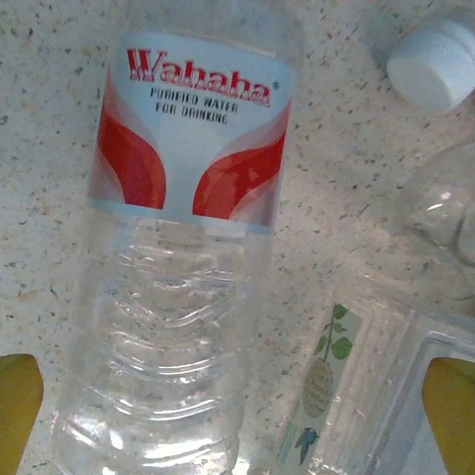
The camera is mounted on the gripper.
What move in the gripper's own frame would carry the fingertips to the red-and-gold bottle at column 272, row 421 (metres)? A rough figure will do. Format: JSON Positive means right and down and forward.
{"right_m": null, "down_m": null, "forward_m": null}

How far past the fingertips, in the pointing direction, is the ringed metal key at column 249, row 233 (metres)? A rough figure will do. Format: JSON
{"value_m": null}

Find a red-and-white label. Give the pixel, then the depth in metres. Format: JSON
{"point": [191, 199], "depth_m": 0.10}

